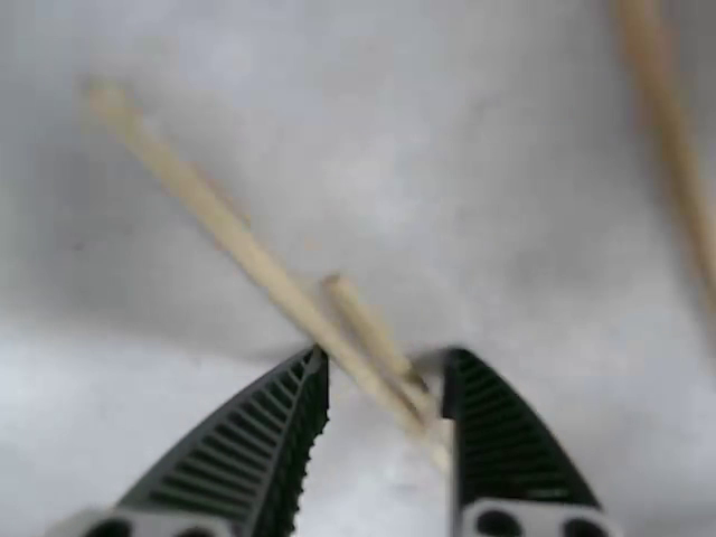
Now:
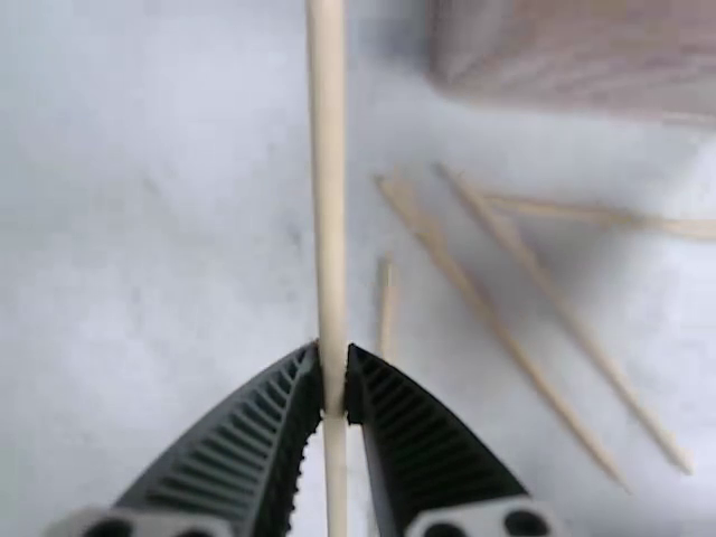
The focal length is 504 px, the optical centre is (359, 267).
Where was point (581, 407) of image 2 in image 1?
out of view
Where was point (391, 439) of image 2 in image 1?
on the gripper
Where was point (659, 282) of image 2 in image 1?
out of view
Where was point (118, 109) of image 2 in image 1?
out of view
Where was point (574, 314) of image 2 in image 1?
out of view
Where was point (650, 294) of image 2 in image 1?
out of view
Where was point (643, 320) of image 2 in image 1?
out of view
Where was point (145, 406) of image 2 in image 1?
out of view
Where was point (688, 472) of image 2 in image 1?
out of view
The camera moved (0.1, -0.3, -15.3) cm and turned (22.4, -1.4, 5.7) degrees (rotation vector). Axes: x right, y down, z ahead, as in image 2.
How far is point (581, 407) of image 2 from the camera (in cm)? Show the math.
Match in image 1: out of view, so can't triangulate
Depth ≈ 24.4 cm
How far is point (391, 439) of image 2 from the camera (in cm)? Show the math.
Match in image 1: it moves with the camera, so can't triangulate
Depth ≈ 9.6 cm
